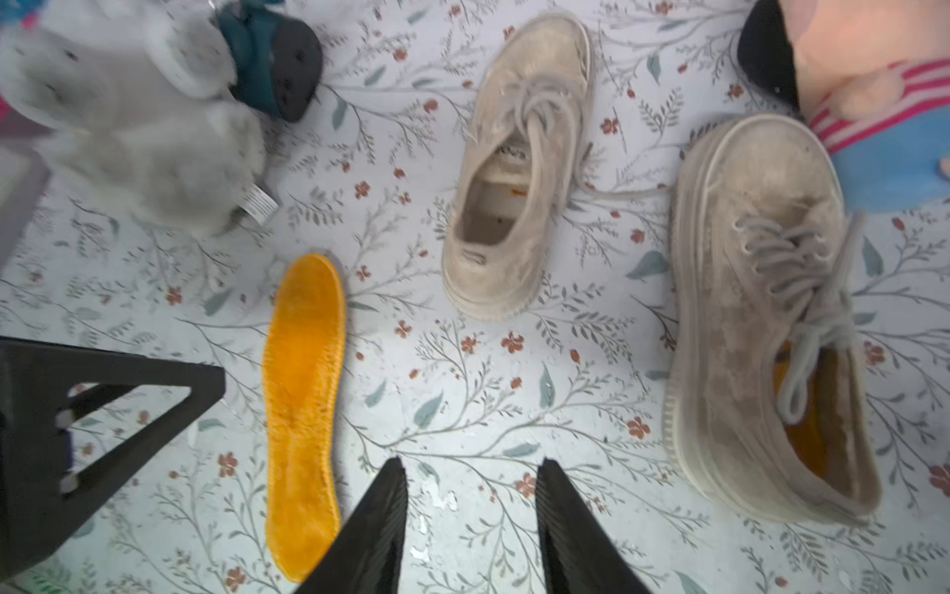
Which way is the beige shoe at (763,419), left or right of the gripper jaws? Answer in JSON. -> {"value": "right"}
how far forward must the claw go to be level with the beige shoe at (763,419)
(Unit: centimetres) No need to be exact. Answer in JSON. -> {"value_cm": 6}
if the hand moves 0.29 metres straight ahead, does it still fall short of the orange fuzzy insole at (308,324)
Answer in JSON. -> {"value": false}
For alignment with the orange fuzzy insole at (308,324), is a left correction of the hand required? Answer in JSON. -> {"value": true}
